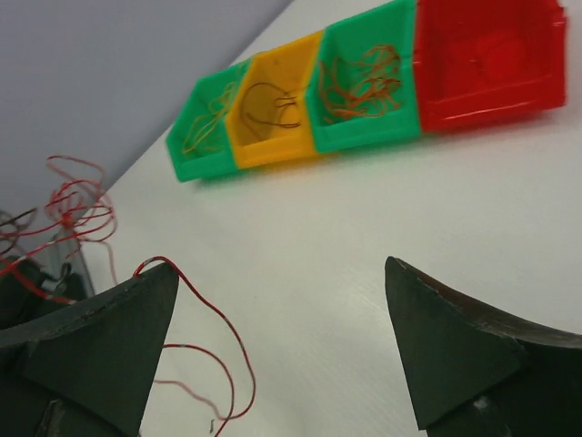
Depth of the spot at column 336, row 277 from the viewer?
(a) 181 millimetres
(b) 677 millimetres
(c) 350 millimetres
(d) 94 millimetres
c
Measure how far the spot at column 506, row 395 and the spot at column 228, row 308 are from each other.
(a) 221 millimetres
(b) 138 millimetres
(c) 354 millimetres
c
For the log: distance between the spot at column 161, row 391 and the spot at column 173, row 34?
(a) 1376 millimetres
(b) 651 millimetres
b
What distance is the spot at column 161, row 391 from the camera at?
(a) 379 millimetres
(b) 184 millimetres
a
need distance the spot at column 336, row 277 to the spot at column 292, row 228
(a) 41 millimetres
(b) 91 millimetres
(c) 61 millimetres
b
